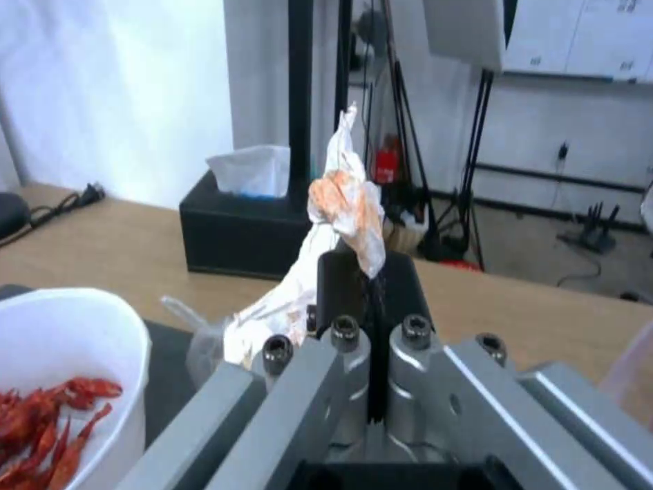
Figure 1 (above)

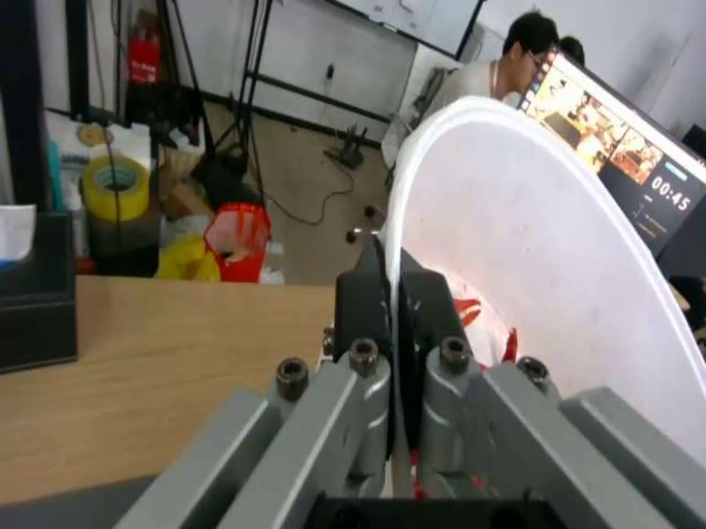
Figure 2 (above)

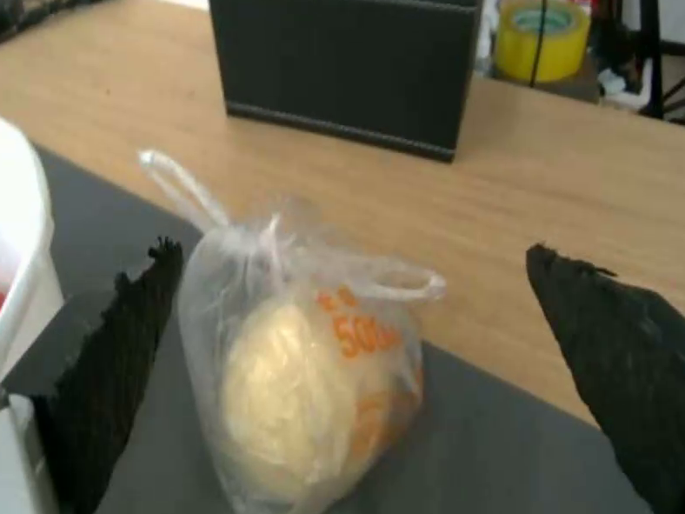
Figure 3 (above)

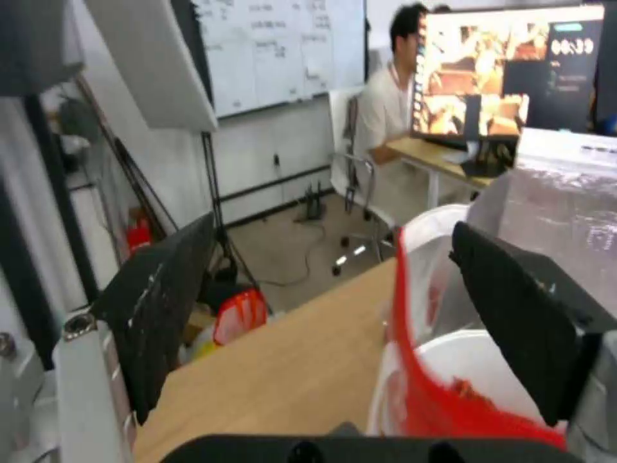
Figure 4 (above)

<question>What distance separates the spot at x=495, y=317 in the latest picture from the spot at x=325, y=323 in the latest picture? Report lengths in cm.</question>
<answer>59.1 centimeters.</answer>
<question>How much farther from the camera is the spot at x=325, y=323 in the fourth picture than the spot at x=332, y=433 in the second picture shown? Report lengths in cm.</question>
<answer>61.1 centimeters.</answer>
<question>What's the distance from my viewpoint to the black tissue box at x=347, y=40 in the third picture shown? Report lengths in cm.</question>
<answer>30.7 centimeters.</answer>
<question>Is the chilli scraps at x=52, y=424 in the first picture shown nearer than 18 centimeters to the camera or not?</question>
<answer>No.</answer>
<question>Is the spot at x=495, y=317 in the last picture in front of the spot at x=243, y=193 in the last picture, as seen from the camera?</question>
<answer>Yes.</answer>
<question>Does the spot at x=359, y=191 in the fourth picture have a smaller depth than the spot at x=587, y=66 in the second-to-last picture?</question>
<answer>No.</answer>
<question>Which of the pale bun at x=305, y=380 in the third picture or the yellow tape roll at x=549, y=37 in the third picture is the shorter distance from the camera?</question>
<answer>The pale bun.</answer>
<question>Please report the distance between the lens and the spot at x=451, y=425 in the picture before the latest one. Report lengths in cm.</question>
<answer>21.1 centimeters.</answer>
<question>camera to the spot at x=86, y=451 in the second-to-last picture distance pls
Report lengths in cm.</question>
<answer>7.9 centimeters.</answer>
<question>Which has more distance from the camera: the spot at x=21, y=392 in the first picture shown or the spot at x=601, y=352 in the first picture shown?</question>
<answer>The spot at x=601, y=352 in the first picture shown.</answer>
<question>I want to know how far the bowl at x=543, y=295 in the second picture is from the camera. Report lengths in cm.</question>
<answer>22.0 centimeters.</answer>
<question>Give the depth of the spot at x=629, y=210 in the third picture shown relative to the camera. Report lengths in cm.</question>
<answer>29.7 centimeters.</answer>
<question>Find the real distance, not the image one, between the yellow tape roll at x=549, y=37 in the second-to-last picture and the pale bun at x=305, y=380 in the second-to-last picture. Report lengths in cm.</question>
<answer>60.7 centimeters.</answer>
